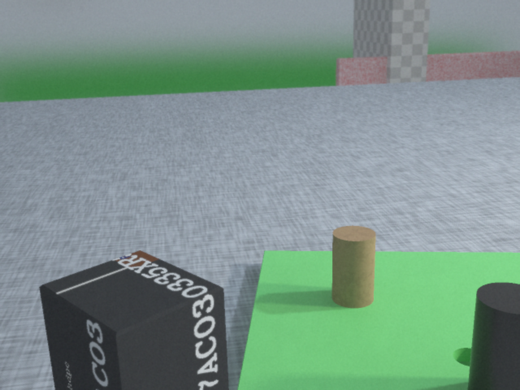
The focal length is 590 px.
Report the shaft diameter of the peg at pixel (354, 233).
2 cm
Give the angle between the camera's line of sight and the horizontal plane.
18 degrees
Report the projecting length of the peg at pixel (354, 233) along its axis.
4 cm
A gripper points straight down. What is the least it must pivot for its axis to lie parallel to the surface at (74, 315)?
1 degree
